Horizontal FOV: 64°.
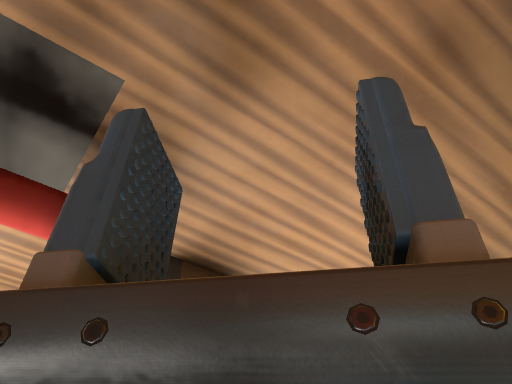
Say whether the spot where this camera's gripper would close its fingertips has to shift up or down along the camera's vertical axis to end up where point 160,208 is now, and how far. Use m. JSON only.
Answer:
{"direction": "down", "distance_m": 0.021}

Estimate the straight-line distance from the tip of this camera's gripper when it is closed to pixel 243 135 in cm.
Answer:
4.1

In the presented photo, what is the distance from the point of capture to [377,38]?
136 mm

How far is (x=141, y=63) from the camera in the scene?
14.6cm

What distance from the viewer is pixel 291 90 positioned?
15.3 cm

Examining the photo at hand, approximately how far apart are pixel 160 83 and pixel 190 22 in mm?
27

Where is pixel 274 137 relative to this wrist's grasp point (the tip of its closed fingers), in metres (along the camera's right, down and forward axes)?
(0.007, -0.007, 0.040)

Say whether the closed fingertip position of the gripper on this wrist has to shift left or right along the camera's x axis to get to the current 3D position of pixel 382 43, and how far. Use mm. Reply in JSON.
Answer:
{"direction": "right", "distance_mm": 42}

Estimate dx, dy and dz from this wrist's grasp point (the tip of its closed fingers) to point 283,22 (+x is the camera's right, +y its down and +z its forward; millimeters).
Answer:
(8, -39, 3)

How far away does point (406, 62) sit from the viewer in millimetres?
143

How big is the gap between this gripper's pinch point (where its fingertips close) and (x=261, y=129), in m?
0.038

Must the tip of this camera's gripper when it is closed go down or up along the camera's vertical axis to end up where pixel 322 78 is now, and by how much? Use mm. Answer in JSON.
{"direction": "up", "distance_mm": 25}

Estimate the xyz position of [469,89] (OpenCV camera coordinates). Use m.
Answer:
(0.079, -0.038, 0.151)

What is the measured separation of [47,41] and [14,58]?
0.016 meters

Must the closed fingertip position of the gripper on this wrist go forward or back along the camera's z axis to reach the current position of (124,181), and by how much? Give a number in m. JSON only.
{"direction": "back", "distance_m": 0.027}

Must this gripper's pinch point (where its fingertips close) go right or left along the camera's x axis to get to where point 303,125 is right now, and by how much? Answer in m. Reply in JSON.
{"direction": "right", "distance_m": 0.018}

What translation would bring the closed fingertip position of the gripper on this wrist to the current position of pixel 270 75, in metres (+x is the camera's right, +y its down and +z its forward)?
(0.005, -0.026, 0.018)

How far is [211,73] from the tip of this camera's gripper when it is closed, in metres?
0.036

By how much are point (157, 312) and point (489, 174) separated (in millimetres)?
171

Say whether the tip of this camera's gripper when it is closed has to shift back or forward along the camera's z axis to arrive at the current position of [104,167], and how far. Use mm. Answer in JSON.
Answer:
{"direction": "back", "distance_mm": 26}
